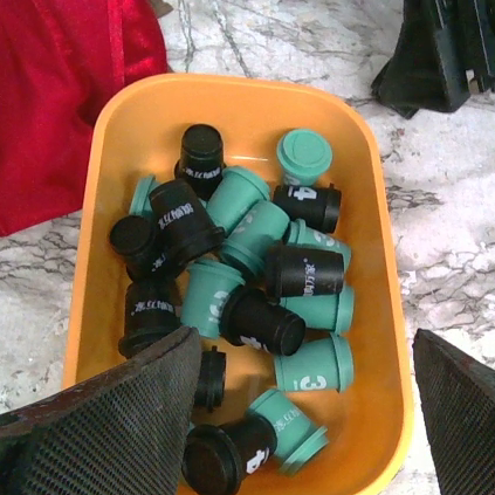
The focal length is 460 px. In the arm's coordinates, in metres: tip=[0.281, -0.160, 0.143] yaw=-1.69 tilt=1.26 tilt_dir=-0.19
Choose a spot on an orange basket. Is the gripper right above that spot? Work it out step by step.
Orange basket: at (141, 125)
Going straight down, the gripper lands at: (253, 395)
Gap right in the image: about -0.080 m
Gap up in the image: about 0.155 m
Image right, in the arm's axes = (cos(yaw), sin(yaw)) = (cos(-1.69), sin(-1.69)) = (-0.119, -0.993)
Image up, in the arm's axes = (-sin(yaw), cos(yaw)) = (0.993, -0.119)
Move = gap right * image right + gap up * image up = -0.080 * (-0.119, -0.993) + 0.155 * (0.993, -0.119) = (0.163, 0.061) m
Goal = tip + move = (0.281, -0.160) + (0.163, 0.061) = (0.444, -0.099) m
Distance to move = sqrt(0.163^2 + 0.061^2) = 0.174 m
Lined up (within 0.02 m)? 0.174 >= 0.02, so no
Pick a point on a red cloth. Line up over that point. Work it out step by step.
Red cloth: at (28, 69)
Going straight down, the gripper lands at: (253, 395)
Gap right in the image: about -0.156 m
Gap up in the image: about 0.197 m
Image right, in the arm's axes = (cos(yaw), sin(yaw)) = (cos(-1.69), sin(-1.69)) = (-0.119, -0.993)
Image up, in the arm's axes = (-sin(yaw), cos(yaw)) = (0.993, -0.119)
Move = gap right * image right + gap up * image up = -0.156 * (-0.119, -0.993) + 0.197 * (0.993, -0.119) = (0.214, 0.131) m
Goal = tip + move = (0.281, -0.160) + (0.214, 0.131) = (0.495, -0.029) m
Distance to move = sqrt(0.214^2 + 0.131^2) = 0.251 m
Already lined up (within 0.02 m)? 0.251 >= 0.02, so no
